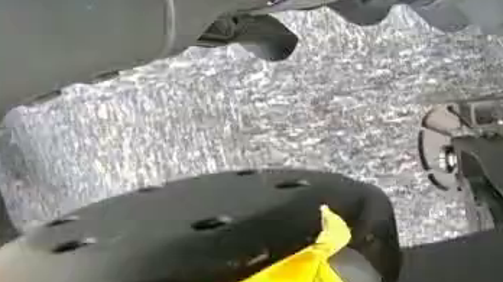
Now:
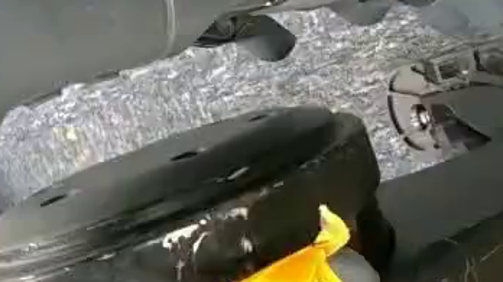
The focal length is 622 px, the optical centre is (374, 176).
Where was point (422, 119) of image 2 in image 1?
[450, 161]
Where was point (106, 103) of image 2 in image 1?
[141, 87]
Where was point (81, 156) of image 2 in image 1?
[108, 136]
